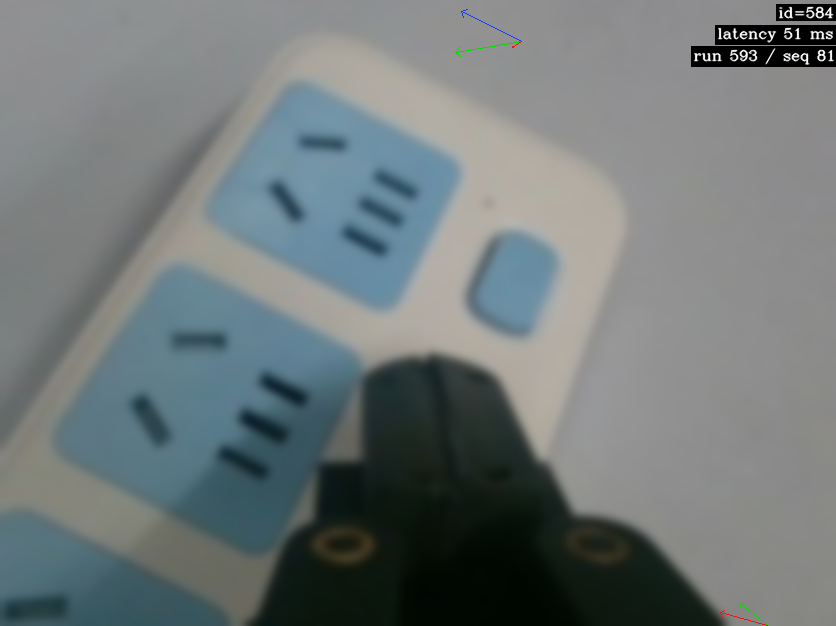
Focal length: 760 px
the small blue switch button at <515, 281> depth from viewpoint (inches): 5
